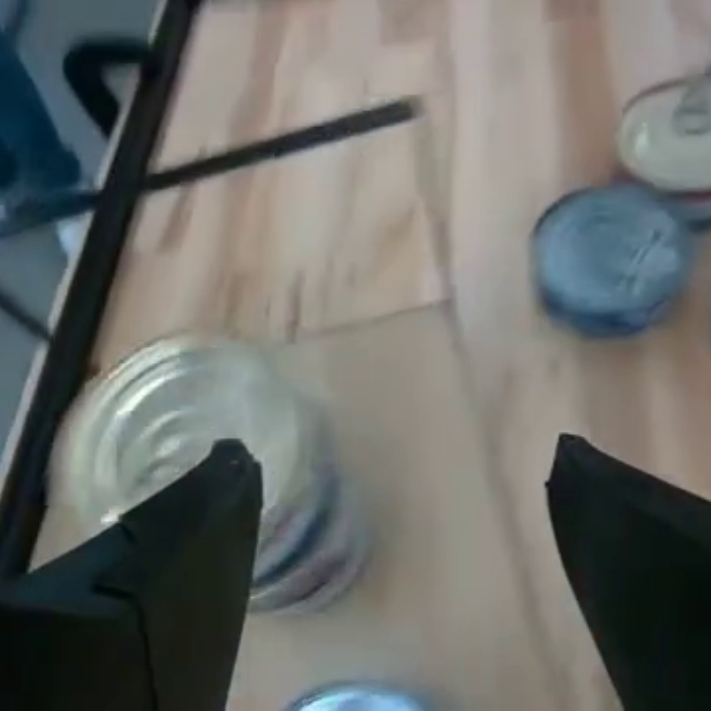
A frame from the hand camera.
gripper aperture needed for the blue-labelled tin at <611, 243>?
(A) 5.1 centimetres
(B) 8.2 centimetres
(B) 8.2 centimetres
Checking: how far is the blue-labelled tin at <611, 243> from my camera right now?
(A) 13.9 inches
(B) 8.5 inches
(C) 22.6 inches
(A) 13.9 inches
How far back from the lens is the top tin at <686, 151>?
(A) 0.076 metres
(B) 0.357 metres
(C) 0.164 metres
(B) 0.357 metres
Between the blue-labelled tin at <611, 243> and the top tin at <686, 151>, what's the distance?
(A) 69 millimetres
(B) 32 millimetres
(A) 69 millimetres
